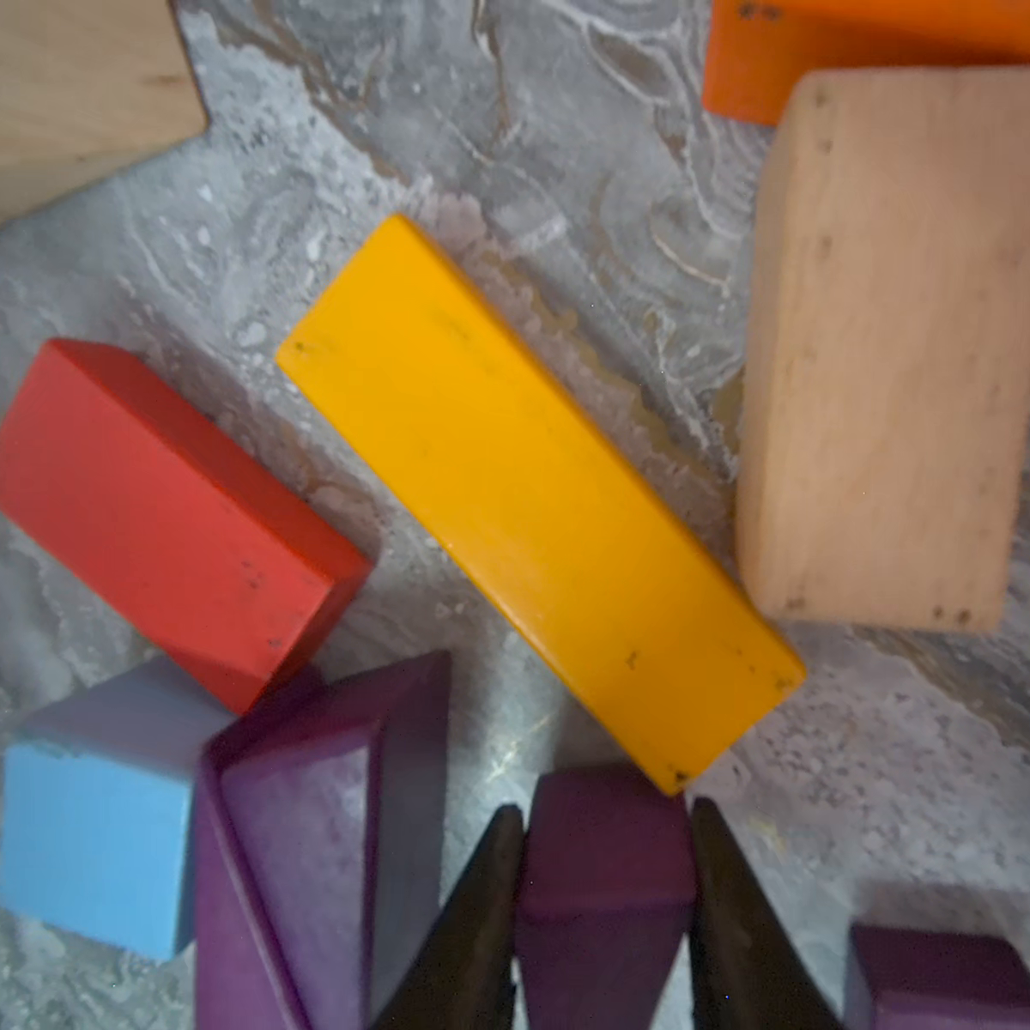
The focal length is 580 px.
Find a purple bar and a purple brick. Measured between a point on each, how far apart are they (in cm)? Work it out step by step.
Purple bar: at (605, 906), depth: about 7.4 cm
Purple brick: at (324, 778), depth: about 8.2 cm
Gap across the image: about 4.1 cm
Depth gap = 8.2 - 7.4 = 0.8 cm
Total distance = sqrt(gap across the image^2 + depth gap^2) = sqrt(4.1^2 + 0.8^2) = 4.2 cm
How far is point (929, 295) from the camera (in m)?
0.066
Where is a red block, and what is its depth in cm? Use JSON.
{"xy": [107, 469], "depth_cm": 9.5}
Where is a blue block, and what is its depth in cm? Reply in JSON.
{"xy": [101, 756], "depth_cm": 8.5}
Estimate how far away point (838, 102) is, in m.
0.064
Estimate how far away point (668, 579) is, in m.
0.087
